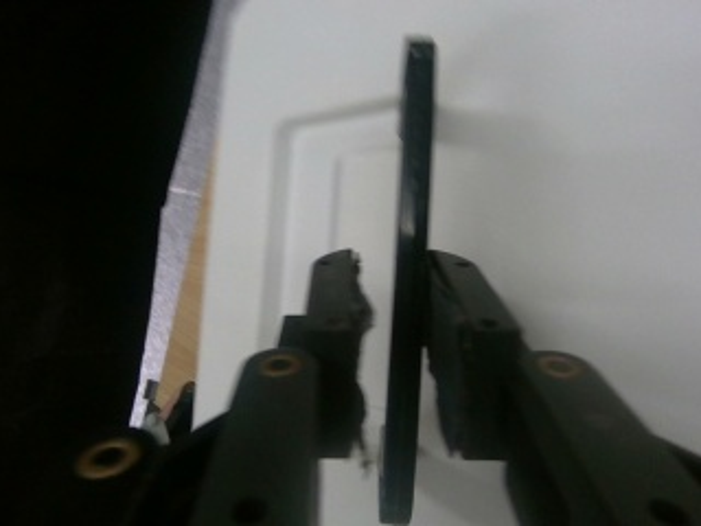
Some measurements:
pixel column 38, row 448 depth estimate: 102 cm.
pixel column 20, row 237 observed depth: 96 cm.
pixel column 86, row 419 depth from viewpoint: 109 cm.
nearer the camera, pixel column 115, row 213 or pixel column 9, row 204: Pixel column 9, row 204.
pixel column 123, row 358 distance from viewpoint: 115 cm.
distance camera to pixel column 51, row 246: 100 cm.
